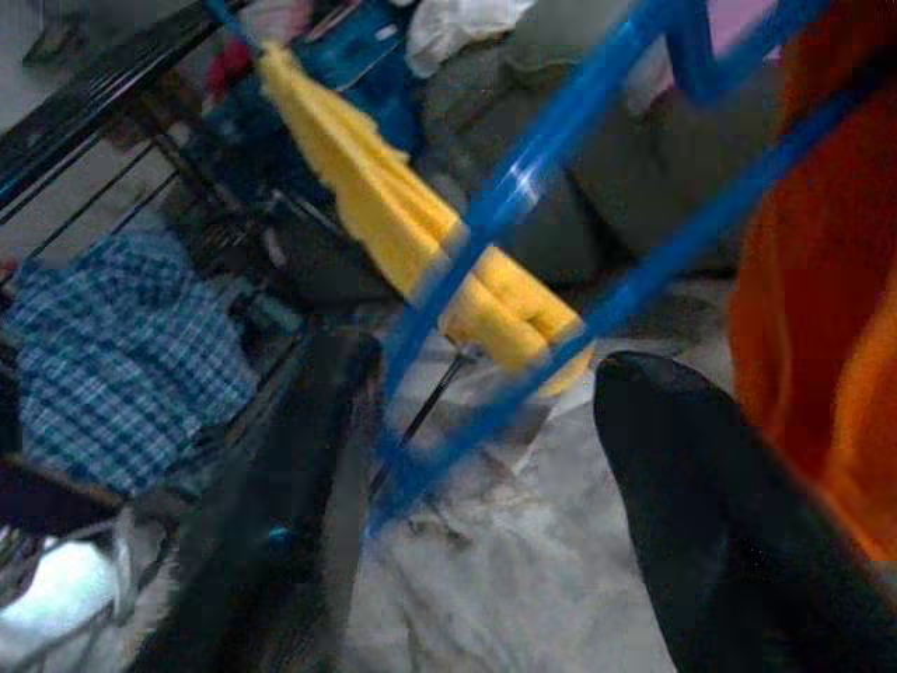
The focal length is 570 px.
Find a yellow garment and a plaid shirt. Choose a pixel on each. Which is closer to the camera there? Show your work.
Yellow garment: at (372, 182), depth ≈ 62.4 cm
Plaid shirt: at (132, 363), depth ≈ 49.8 cm
Compare the depths: 49.8 < 62.4
Closer to the camera: plaid shirt
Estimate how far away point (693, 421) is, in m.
0.074
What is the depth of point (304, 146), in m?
0.658
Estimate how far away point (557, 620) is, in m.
0.777
